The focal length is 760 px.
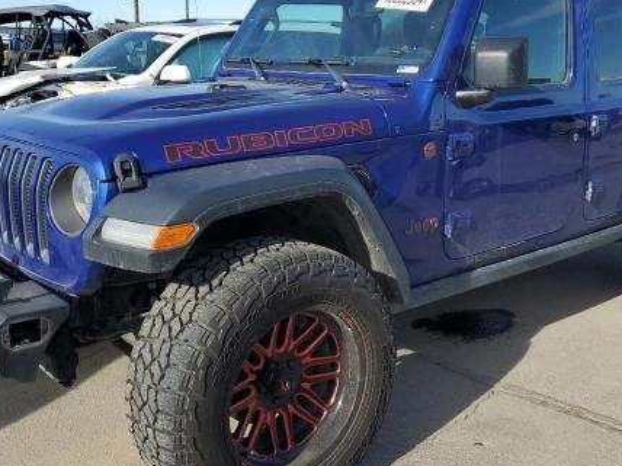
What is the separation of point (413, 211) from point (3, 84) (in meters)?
6.52

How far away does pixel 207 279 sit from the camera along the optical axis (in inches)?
95.2

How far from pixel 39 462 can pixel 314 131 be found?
1.68 metres

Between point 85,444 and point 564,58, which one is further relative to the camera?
point 564,58

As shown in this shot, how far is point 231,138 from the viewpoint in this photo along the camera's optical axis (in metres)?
2.59

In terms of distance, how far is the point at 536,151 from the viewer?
352cm

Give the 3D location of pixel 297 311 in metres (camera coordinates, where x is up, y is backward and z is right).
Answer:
(-0.26, -2.52, -0.04)

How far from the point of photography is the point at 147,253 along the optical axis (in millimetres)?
2222

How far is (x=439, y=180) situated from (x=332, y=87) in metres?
0.60

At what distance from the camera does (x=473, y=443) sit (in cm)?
312

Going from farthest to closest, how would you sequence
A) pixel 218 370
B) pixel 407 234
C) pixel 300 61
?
pixel 300 61
pixel 407 234
pixel 218 370

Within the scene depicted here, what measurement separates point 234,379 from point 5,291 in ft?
2.63

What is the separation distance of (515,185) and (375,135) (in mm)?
889

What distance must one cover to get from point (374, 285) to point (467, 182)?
2.61ft

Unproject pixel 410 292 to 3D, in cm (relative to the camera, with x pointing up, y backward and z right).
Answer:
(-24, -305, 40)

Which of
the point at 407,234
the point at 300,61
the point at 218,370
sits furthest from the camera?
the point at 300,61

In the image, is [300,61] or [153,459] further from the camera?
[300,61]

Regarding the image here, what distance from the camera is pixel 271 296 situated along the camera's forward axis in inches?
95.1

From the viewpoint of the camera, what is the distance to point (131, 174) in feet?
7.83

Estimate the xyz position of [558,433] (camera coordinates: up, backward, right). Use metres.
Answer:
(-0.85, -3.20, 1.05)

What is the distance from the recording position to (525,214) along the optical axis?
3.56 meters

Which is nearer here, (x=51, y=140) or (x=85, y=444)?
(x=51, y=140)

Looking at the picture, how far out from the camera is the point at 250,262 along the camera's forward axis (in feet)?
8.06
